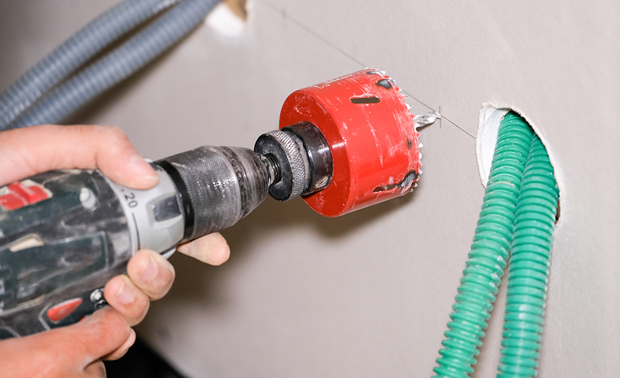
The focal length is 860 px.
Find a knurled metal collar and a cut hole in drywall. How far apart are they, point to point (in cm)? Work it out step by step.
Knurled metal collar: at (293, 160), depth ~ 45.4 cm
Cut hole in drywall: at (492, 140), depth ~ 47.4 cm
Gap in the image plane ~ 10.9 cm
Depth gap = 47.4 - 45.4 = 2.0 cm
Straight-line distance = sqrt(gap in the image plane**2 + depth gap**2) = sqrt(10.9**2 + 2.0**2) = 11.1 cm
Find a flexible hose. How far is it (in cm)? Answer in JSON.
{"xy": [528, 266], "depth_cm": 41.9}
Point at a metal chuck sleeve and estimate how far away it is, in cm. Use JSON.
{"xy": [217, 186], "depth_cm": 44.0}
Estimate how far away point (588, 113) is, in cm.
39.7
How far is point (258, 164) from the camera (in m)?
0.453
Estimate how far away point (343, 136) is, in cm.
44.8
